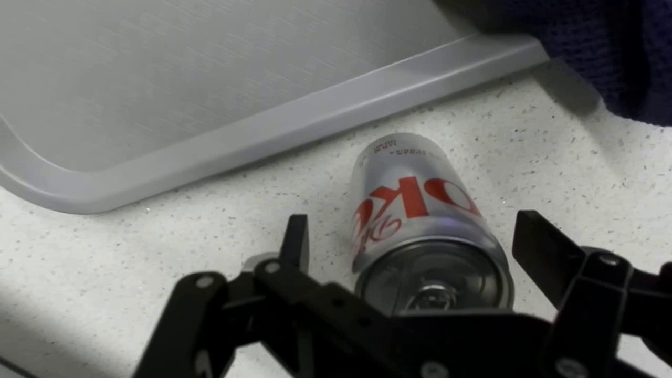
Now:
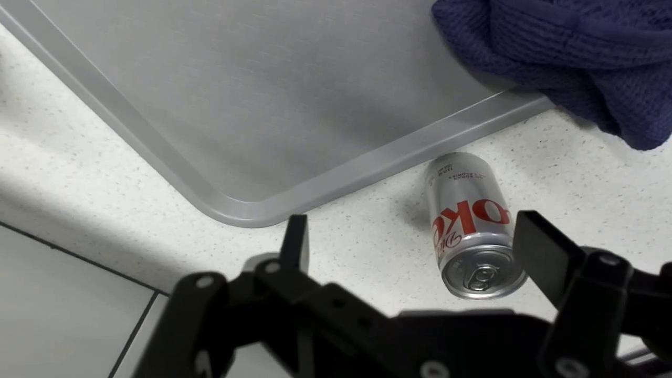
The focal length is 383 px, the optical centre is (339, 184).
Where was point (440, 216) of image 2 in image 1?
[368, 199]
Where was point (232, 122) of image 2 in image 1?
[55, 20]
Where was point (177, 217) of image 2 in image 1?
out of view
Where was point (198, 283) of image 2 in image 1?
on the gripper
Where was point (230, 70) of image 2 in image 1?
out of view
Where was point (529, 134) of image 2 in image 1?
[503, 116]
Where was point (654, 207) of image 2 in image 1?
[648, 252]
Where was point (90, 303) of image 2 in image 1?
out of view
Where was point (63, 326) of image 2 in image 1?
out of view
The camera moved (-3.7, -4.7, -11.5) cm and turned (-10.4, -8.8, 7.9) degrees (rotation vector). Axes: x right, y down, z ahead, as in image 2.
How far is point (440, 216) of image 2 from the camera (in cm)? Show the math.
In image 1: (368, 199)
Lens distortion: small
Corrected for the turn = (368, 199) rotated by (10.4, 8.8, -7.9) degrees = (426, 120)
Shift in y = 120 - 216 = -96 px
Pixels from centre = 120 - 184 = -64 px
Depth = (focal length × move down - pixels from centre × move ahead) / shift = (383 × (-4.7) - (-64) × (-11.5)) / (-96) = (-1800.1 - 736) / (-96) = -2536.1 / (-96) = 26.4 cm
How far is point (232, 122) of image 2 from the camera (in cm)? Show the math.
In image 1: (55, 20)
Lens distortion: small
Corrected for the turn = (55, 20) rotated by (10.4, 8.8, -7.9) degrees = (95, -10)
Shift in x = 95 - 232 = -137 px
Pixels from centre = 95 - 339 = -244 px
Depth = (focal length × move right - pixels from centre × move ahead) / shift = (383 × (-3.7) - (-244) × (-11.5)) / (-137) = (-1417.1 - 2806) / (-137) = -4223.1 / (-137) = 30.8 cm
